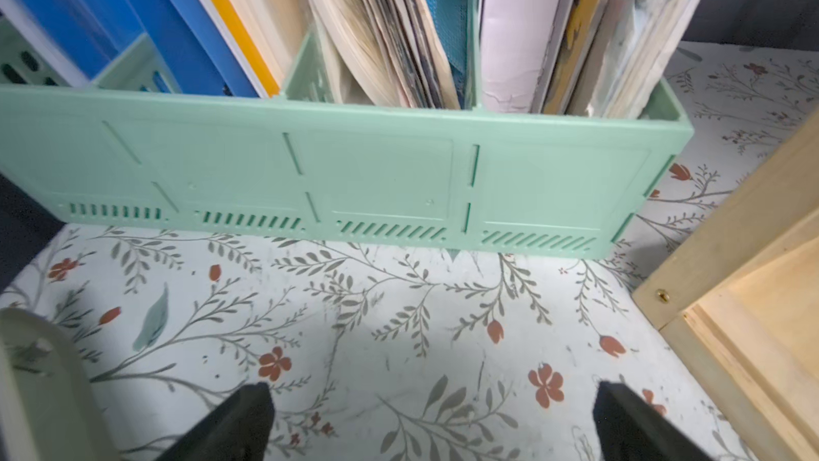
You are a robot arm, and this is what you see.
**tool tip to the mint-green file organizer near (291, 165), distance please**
11.3 centimetres

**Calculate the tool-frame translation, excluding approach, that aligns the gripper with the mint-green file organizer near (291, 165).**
6.4 centimetres left / 3.1 centimetres up

